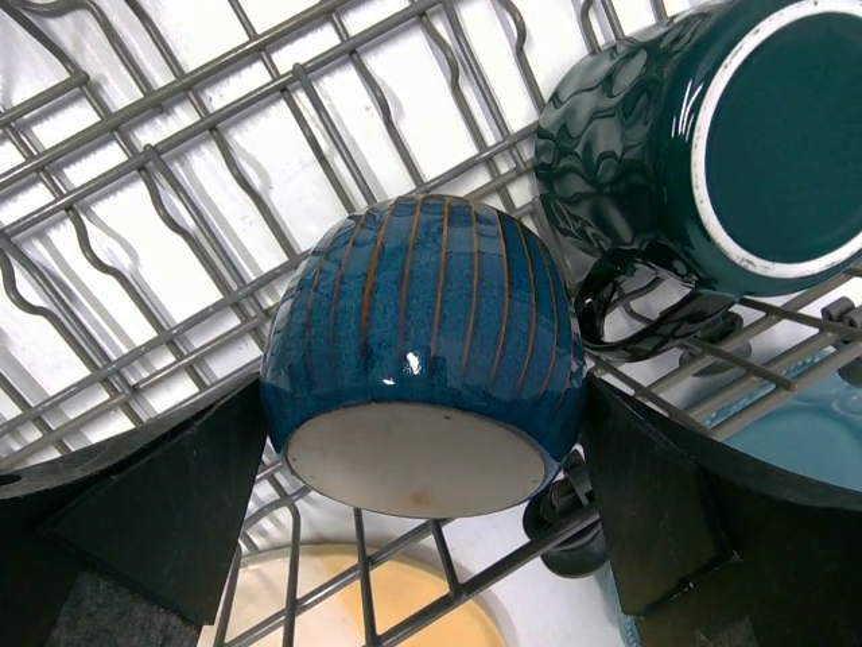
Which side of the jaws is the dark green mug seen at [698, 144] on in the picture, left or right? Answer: Right
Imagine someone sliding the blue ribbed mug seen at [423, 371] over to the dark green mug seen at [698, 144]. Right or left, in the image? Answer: Right
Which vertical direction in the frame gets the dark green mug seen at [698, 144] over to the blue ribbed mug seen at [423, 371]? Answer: Down
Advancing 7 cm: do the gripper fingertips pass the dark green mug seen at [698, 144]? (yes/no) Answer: Yes
